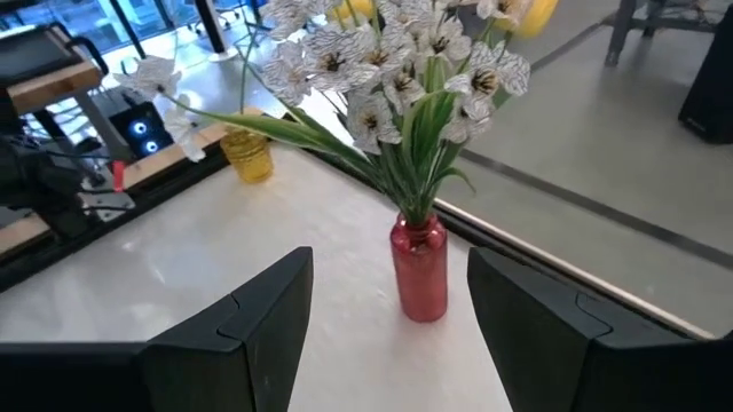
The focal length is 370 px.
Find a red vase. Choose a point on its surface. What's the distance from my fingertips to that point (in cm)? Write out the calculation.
Where the fingertips would meet: pixel (401, 265), depth ≈ 10.9 cm
Red vase: pixel (419, 269), depth ≈ 34.2 cm
Forward = object depth − fingertip depth = 34.2 − 10.9 = 23.3 cm
Right of the fingertips ≈ 3.9 cm
Down from the fingertips ≈ 4.4 cm
Total distance = √(forward² + right² + down²) = √(23.3² + 3.9² + 4.4²) = 24.0 cm
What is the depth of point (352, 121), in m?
0.195
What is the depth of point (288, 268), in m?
0.087
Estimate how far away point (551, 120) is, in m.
2.153
